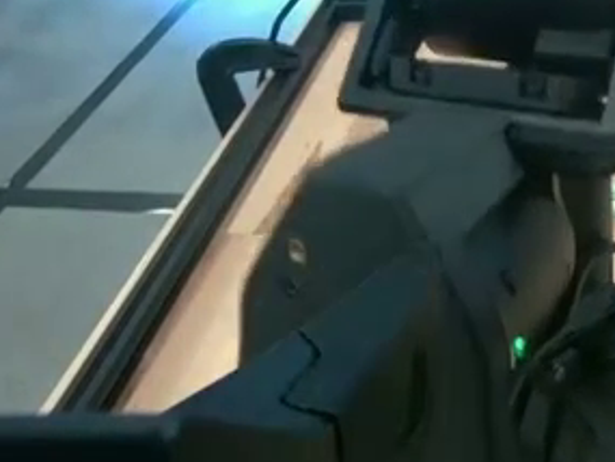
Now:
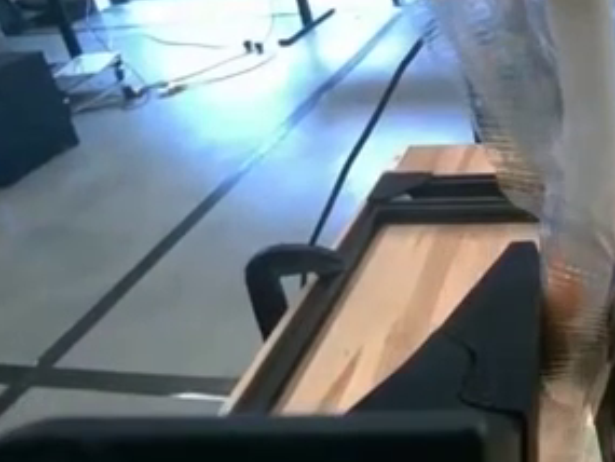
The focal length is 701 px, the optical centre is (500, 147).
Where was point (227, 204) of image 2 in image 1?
[187, 22]
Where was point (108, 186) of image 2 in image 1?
[58, 8]
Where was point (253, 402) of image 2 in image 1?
[213, 191]
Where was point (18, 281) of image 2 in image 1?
out of view
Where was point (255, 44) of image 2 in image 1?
out of view
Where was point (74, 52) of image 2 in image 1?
out of view
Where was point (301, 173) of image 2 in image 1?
out of view
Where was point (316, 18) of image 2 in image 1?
out of view
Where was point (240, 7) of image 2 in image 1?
out of view
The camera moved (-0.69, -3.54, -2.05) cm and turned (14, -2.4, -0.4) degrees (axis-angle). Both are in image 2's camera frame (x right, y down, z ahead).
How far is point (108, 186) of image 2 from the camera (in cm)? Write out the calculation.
Match in image 1: (58, 8)
Lens distortion: small
With the camera's turn undone = (58, 8) rotated by (-14, 2.4, 0.4) degrees = (106, 180)
Disparity in y = 180 - 186 = -6 px, too small to triangulate
Estimated depth ≈ 307.8 cm
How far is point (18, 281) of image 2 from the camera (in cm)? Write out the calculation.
Match in image 1: out of view, so can't triangulate
Estimated depth ≈ 243.8 cm
